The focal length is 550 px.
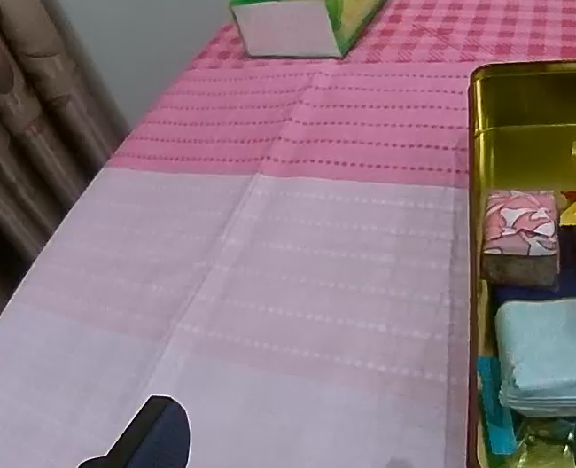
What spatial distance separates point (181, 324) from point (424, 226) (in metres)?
0.14

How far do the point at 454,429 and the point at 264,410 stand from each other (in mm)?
86

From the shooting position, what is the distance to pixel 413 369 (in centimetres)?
23.2

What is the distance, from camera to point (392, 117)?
1.171 ft

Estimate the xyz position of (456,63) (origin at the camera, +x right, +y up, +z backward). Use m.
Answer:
(0.123, 0.129, -0.380)

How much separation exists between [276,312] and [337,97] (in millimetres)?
185

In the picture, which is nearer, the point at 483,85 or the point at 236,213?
the point at 483,85

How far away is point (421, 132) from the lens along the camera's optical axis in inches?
13.30

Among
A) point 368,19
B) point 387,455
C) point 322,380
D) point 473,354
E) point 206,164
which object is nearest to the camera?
point 473,354

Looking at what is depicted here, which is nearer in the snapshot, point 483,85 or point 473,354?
point 473,354

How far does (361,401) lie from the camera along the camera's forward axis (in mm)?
229

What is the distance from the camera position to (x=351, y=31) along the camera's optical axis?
42.9 cm

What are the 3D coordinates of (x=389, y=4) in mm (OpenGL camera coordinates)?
(89, 217, -475)

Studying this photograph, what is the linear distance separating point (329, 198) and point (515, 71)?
5.20 inches

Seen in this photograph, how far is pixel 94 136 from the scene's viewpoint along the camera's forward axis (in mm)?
861

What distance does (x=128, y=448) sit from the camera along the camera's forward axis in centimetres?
8.7

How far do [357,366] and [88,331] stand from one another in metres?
0.17

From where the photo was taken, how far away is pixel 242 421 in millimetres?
241

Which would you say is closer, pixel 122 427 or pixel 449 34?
pixel 122 427

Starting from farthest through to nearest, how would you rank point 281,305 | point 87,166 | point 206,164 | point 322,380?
point 87,166
point 206,164
point 281,305
point 322,380

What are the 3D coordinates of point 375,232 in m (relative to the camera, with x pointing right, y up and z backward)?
(0.047, 0.001, -0.293)

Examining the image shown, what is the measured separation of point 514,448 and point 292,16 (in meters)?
0.36

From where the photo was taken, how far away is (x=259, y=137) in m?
0.39
